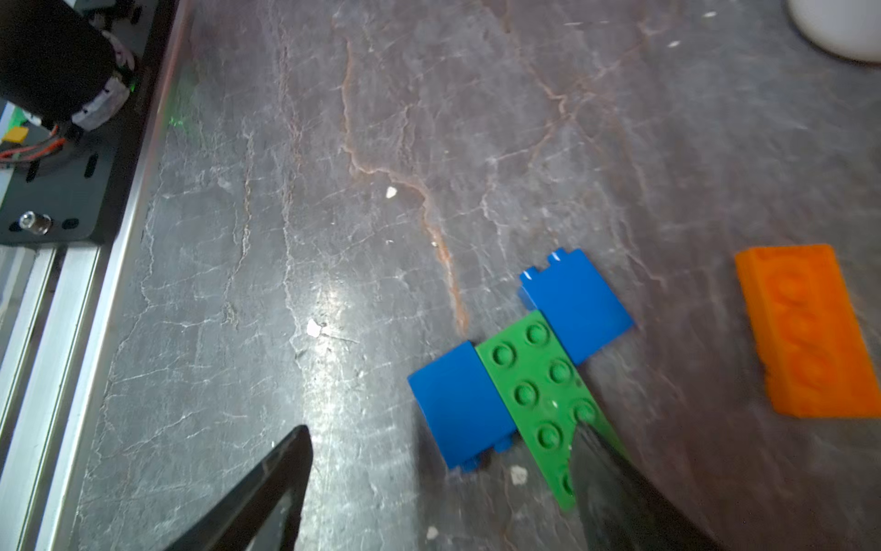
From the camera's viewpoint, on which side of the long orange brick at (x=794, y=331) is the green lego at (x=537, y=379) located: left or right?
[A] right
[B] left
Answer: [B] left
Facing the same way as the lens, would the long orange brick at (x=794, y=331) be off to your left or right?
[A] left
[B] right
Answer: [B] right
